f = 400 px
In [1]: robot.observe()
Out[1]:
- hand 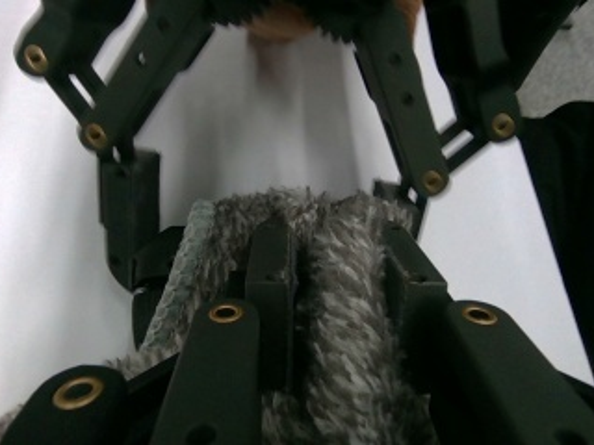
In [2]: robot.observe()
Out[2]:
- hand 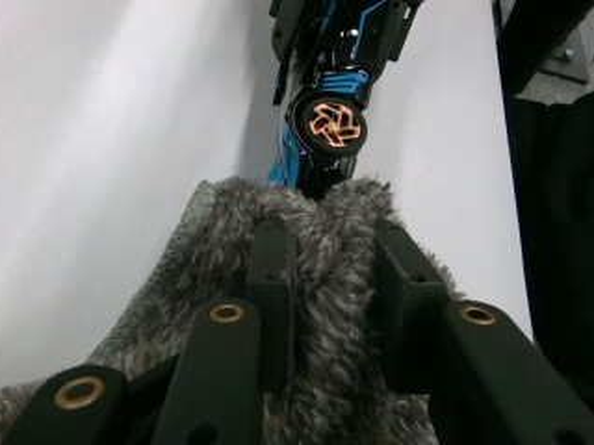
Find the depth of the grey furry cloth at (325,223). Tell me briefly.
Looks like 10 centimeters.

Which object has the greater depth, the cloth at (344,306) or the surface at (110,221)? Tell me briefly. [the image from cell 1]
I think the surface at (110,221).

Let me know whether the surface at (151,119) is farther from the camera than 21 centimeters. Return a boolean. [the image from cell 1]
false

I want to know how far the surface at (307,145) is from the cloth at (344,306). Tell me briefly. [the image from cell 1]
The distance is about 10 centimeters.

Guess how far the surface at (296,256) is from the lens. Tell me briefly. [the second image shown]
9 centimeters, roughly.

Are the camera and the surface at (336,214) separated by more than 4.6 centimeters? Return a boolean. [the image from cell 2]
true

